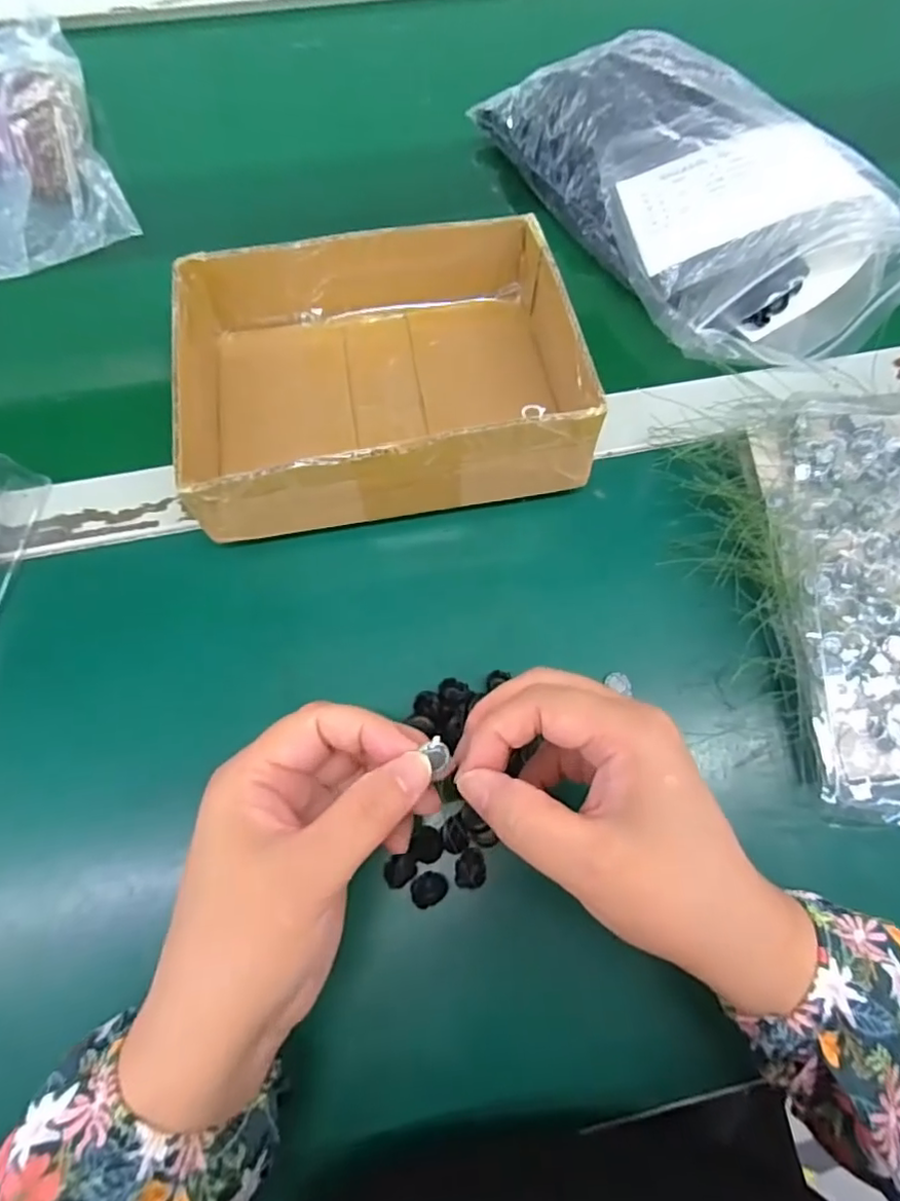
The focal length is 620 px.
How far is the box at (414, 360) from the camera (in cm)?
34.0
